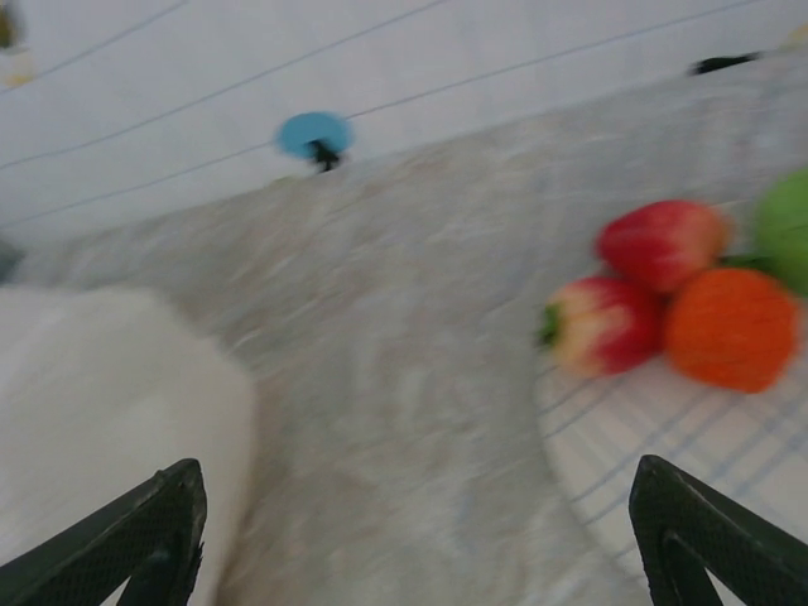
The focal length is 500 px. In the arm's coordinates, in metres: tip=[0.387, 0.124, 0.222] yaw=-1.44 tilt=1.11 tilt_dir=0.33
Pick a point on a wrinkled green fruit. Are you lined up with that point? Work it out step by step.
Wrinkled green fruit: pixel (780, 226)
Going straight down, the gripper lands at: (572, 587)
Offset right in the image ~ 0.141 m
Offset up in the image ~ 0.152 m
Image right, in the arm's axes = (cos(yaw), sin(yaw)) = (cos(-1.44), sin(-1.44)) = (0.130, -0.991)
Image up, in the arm's axes = (-sin(yaw), cos(yaw)) = (0.991, 0.130)
Move = offset right * image right + offset up * image up = 0.141 * (0.130, -0.991) + 0.152 * (0.991, 0.130) = (0.169, -0.120) m
Goal = tip + move = (0.387, 0.124) + (0.169, -0.120) = (0.556, 0.004) m
Distance to move = sqrt(0.169**2 + (-0.120)**2) = 0.207 m
Lined up (within 0.02 m)? 0.207 >= 0.02, so no
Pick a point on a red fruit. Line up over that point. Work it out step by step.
Red fruit: pixel (669, 240)
Going straight down, the gripper lands at: (572, 587)
Offset right in the image ~ 0.091 m
Offset up in the image ~ 0.164 m
Image right, in the arm's axes = (cos(yaw), sin(yaw)) = (cos(-1.44), sin(-1.44)) = (0.130, -0.991)
Image up, in the arm's axes = (-sin(yaw), cos(yaw)) = (0.991, 0.130)
Move = offset right * image right + offset up * image up = 0.091 * (0.130, -0.991) + 0.164 * (0.991, 0.130) = (0.174, -0.069) m
Goal = tip + move = (0.387, 0.124) + (0.174, -0.069) = (0.561, 0.055) m
Distance to move = sqrt(0.174**2 + (-0.069)**2) = 0.187 m
Lined up before moving (within 0.02 m)? 0.187 >= 0.02, so no
